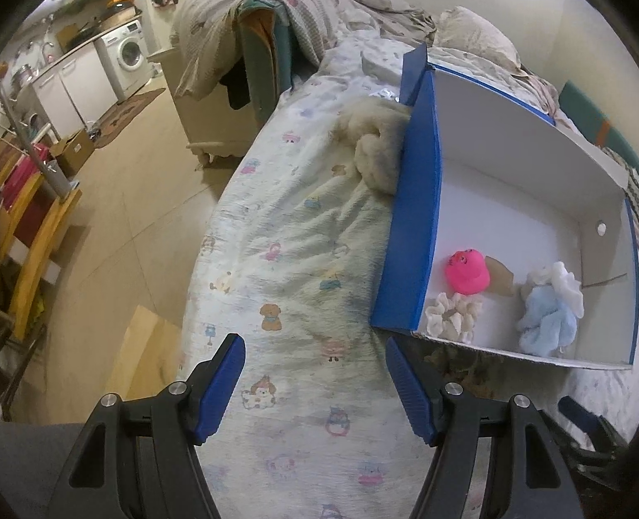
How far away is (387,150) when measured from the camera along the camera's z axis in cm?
25.8

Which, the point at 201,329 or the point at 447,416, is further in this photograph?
the point at 201,329

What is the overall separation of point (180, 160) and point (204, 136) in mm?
306

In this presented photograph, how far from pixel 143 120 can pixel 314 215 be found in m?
1.853

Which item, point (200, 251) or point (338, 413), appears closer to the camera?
point (338, 413)

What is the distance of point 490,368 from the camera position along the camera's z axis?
0.658 ft

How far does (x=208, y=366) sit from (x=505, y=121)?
1.025 feet

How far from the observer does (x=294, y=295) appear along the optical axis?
0.234m

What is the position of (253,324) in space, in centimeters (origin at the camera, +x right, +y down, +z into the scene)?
(-5.9, 5.8, 21.7)

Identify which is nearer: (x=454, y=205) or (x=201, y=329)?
(x=201, y=329)

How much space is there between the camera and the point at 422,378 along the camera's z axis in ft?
0.250

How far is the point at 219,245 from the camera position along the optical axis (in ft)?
0.869

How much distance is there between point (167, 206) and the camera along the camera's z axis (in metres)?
0.900

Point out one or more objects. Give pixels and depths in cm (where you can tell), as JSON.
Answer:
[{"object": "cream scrunchie", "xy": [453, 317], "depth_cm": 20.8}, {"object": "washing machine", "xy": [128, 56]}, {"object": "pink rubber duck", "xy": [467, 272], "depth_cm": 20.8}, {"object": "wooden rack", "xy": [36, 265]}, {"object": "tiled floor", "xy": [124, 203], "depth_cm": 92.0}]

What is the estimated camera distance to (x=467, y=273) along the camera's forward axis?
0.687ft

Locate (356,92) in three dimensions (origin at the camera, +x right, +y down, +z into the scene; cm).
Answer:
(7.3, -32.7, 42.0)

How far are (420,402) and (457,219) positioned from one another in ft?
0.794

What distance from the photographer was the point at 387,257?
0.237 metres
